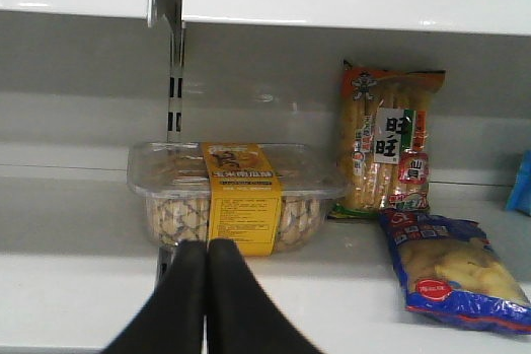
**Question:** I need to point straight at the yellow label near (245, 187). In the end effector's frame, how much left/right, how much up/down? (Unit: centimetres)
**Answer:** Aligning the claw with the yellow label near (245, 187) in the gripper's frame takes 4cm right and 14cm down.

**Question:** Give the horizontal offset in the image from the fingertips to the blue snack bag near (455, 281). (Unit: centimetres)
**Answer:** Roughly 23cm right for the blue snack bag near (455, 281).

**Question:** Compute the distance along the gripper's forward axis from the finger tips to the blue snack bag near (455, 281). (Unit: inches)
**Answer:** Around 11in forward.

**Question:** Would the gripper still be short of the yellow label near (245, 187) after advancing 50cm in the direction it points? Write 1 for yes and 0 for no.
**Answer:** 0

